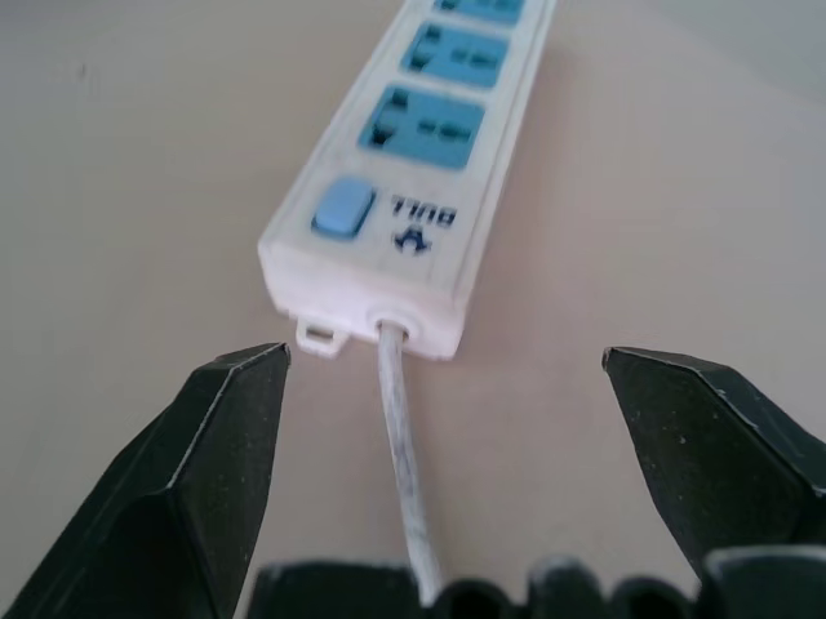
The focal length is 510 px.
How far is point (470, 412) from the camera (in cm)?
15.4
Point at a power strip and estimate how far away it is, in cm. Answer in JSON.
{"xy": [374, 239], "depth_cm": 14.0}
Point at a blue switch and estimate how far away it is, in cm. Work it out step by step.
Pixel: (349, 199)
Endpoints: (323, 197), (364, 217)
Apparent size = sqrt((364 - 323)**2 + (217 - 197)**2) = 46 px
Real size ~ 1.3 cm
Depth = focal length * real size / apparent size = 510 * 1.3 / 46 = 14.4 cm
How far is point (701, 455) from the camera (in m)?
0.07
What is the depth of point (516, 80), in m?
0.18
